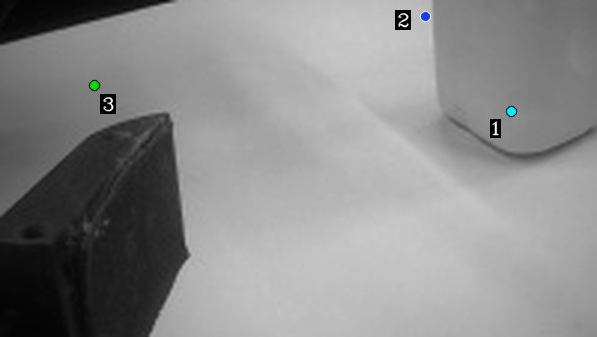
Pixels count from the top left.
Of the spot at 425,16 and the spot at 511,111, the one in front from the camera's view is the spot at 511,111.
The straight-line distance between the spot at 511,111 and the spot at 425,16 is 22.2 centimetres.
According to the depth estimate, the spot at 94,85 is 48.8 centimetres from the camera.
